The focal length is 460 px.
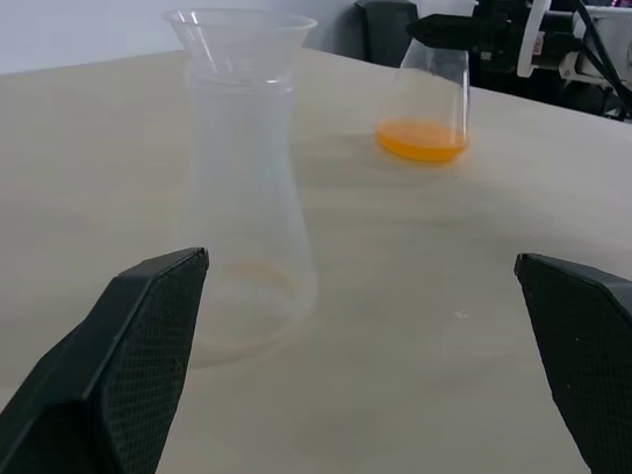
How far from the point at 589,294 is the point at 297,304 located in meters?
0.168

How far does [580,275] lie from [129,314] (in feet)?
0.248

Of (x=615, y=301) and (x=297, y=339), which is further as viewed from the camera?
(x=297, y=339)

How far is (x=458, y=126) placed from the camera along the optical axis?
40.2 centimetres

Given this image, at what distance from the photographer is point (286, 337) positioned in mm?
216

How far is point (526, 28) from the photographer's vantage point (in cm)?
31.8

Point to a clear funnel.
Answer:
(239,38)

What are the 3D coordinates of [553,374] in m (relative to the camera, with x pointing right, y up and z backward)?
(0.044, -0.026, -0.083)

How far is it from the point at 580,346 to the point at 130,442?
0.072 metres

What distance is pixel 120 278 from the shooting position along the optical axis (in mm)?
75

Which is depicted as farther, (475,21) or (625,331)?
(475,21)

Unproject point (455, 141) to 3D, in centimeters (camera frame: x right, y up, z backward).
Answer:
(12.6, 8.6, -40.7)

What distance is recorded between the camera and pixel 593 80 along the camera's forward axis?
32.5 centimetres

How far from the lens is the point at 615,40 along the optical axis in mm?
310

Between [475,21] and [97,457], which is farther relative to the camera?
[475,21]

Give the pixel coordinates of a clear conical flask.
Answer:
[428, 98]

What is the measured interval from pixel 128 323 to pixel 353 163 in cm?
35.3

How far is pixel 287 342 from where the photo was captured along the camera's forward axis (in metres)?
0.214

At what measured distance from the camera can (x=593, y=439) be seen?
0.071m
